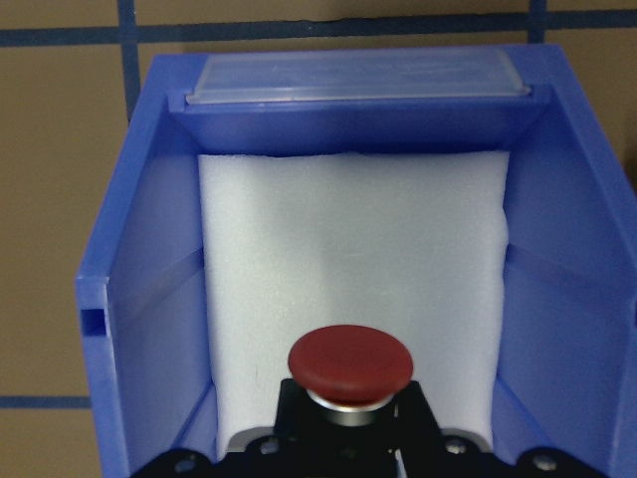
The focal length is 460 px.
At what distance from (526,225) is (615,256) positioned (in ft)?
0.224

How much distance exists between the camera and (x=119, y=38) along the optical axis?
0.273 metres

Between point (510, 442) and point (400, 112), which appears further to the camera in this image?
point (510, 442)

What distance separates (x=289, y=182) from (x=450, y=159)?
89 millimetres

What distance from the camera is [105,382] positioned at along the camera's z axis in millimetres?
168

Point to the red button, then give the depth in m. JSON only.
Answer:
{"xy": [350, 363], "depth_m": 0.138}

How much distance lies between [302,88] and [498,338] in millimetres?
179

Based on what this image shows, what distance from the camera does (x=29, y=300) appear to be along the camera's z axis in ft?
0.995

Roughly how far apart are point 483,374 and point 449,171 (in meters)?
0.123

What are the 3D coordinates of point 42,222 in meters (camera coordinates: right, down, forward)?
(-0.178, -0.012, 0.294)

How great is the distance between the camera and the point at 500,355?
0.272 meters

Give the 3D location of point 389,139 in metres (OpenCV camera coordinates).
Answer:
(0.036, -0.053, 0.243)

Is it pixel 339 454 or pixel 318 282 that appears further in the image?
pixel 318 282

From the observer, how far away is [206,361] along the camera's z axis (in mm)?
269

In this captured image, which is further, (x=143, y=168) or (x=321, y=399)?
(x=143, y=168)

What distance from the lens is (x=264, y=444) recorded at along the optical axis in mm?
113

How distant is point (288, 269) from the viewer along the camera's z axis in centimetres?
26.4

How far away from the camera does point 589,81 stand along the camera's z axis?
0.275 metres
